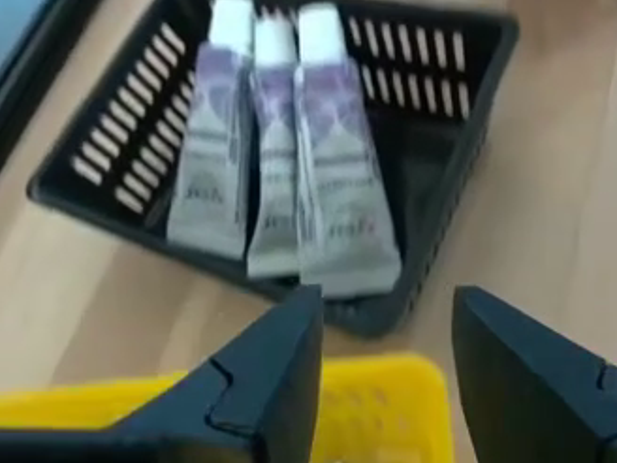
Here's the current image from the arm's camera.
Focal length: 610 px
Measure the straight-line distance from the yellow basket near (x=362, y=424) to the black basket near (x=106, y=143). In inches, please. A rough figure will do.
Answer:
6
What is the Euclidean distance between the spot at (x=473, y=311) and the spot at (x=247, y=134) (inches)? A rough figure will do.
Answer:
6
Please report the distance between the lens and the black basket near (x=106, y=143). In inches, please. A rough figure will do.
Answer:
10
